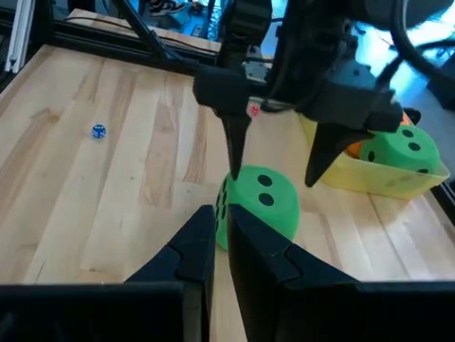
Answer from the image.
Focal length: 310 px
How far forward is the translucent yellow tray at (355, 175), measured from the fingertips along where the gripper points? A rough figure will do.
Answer: Approx. 33 centimeters.
Find the left/right offset of the green die at (404, 150) relative to the tips of the gripper. A rough figure will do.
Answer: 28 centimeters to the right.
For the next grasp on the translucent yellow tray, shift left or shift right?
Answer: Right.
What's the forward offset of the green die at (404, 150) from the fingertips along the tool axis? A rough figure will do.
Answer: Approx. 32 centimeters.
